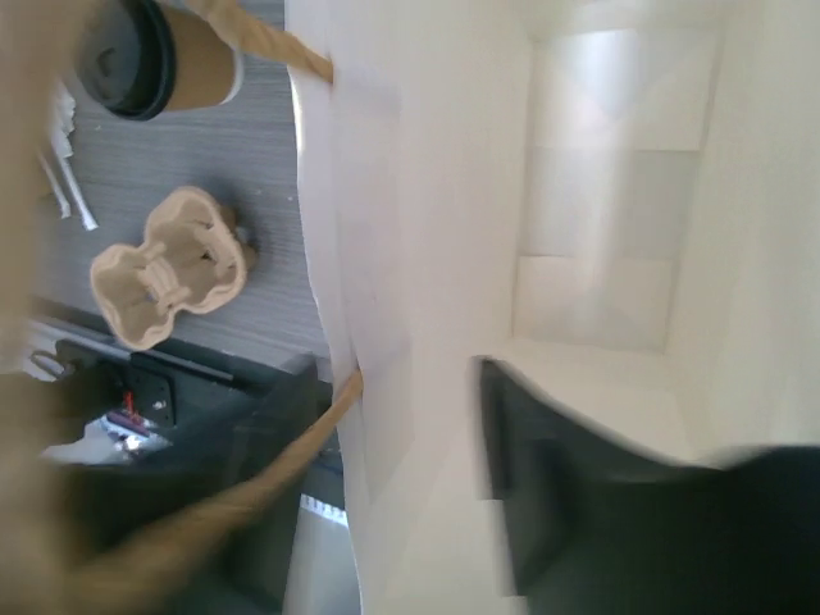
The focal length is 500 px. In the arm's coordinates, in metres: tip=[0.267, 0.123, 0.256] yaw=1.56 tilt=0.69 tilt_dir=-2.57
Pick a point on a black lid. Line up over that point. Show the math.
Black lid: at (126, 67)
Going straight down, the gripper lands at: (529, 256)
Error right in the picture ~ -0.268 m
Error up in the picture ~ 0.112 m
Picture right, in the arm's axes = (cos(yaw), sin(yaw)) = (cos(1.56), sin(1.56)) = (0.011, 1.000)
Picture up, in the arm's axes = (-sin(yaw), cos(yaw)) = (-1.000, 0.011)
Move = error right * picture right + error up * picture up = -0.268 * (0.011, 1.000) + 0.112 * (-1.000, 0.011) = (-0.115, -0.267) m
New position = tip + move = (0.267, 0.123) + (-0.115, -0.267) = (0.152, -0.144) m
Length of the move = sqrt((-0.115)**2 + (-0.267)**2) = 0.291 m
Lined up before moving (within 0.02 m)? 0.291 >= 0.02, so no
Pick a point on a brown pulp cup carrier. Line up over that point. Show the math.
Brown pulp cup carrier: at (188, 265)
Going straight down, the gripper lands at: (529, 256)
Error right in the picture ~ -0.329 m
Error up in the picture ~ -0.049 m
Picture right, in the arm's axes = (cos(yaw), sin(yaw)) = (cos(1.56), sin(1.56)) = (0.011, 1.000)
Picture up, in the arm's axes = (-sin(yaw), cos(yaw)) = (-1.000, 0.011)
Move = error right * picture right + error up * picture up = -0.329 * (0.011, 1.000) + (-0.049) * (-1.000, 0.011) = (0.045, -0.330) m
New position = tip + move = (0.267, 0.123) + (0.045, -0.330) = (0.312, -0.207) m
Length of the move = sqrt(0.045**2 + (-0.330)**2) = 0.333 m
Lined up before moving (within 0.02 m)? 0.333 >= 0.02, so no
